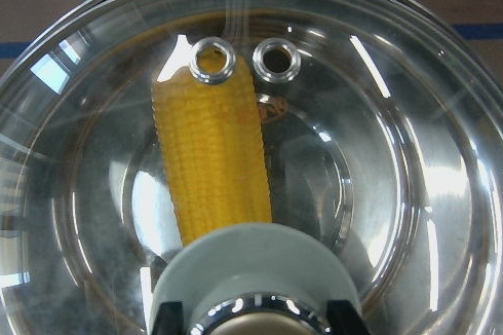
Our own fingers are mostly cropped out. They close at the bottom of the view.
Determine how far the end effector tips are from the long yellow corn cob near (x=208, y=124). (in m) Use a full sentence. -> The long yellow corn cob near (x=208, y=124) sits 0.093 metres from the gripper's fingertips.
